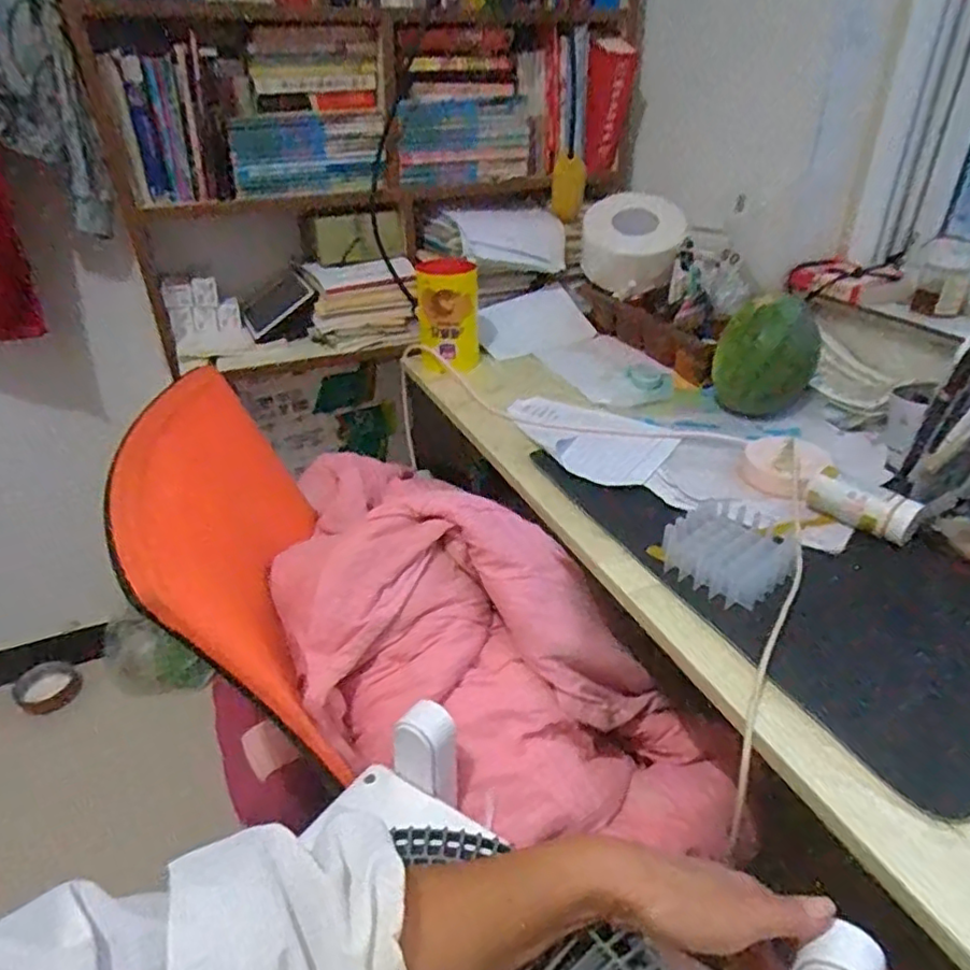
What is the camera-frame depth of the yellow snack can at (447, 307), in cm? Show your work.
Opposite edges: (436, 257), (439, 372)
Physical size parallel to the image plane ≈ 19.5 cm
Size in the image = sqrt((439 - 436)^2 + (372 - 257)^2) = 115 px
Focal length ≈ 660 px
Depth = focal length * physical size / size in the image = 660 * 19.5 / 115 = 111.9 cm
